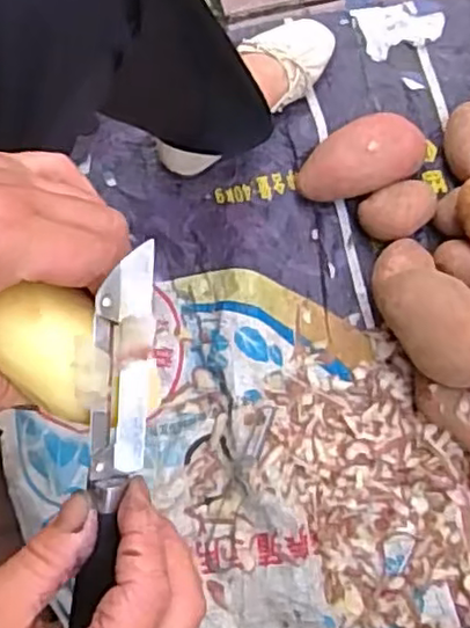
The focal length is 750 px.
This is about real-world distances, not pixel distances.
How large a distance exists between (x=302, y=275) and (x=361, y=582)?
12.17 inches

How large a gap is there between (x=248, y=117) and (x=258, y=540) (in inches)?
15.99

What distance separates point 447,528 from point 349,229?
1.034 feet

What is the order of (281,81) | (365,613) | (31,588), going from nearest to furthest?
1. (31,588)
2. (365,613)
3. (281,81)

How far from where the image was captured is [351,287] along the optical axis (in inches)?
31.30

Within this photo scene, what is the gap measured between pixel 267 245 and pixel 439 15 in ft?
1.141

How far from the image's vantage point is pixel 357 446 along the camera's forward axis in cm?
74.9

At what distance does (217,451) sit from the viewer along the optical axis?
0.755 metres

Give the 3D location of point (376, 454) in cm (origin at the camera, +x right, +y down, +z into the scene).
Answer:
(14.0, 13.7, 74.6)

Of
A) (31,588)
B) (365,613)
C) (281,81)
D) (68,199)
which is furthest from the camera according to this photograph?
(281,81)

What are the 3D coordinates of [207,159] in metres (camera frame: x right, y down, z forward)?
(-0.030, -0.170, 0.806)

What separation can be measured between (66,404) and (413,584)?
0.535m

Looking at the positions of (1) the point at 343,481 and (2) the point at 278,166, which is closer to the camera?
(1) the point at 343,481

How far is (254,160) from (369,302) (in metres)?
0.204

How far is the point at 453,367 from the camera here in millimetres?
680

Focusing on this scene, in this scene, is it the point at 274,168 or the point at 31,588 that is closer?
the point at 31,588

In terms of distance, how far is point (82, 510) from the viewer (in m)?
0.294

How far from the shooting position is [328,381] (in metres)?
0.773

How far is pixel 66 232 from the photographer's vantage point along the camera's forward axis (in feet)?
0.965

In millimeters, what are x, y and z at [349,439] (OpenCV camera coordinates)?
(114, 124, 752)

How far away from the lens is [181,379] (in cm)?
77.3

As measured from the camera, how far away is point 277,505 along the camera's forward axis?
726 millimetres

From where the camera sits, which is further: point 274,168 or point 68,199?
point 274,168
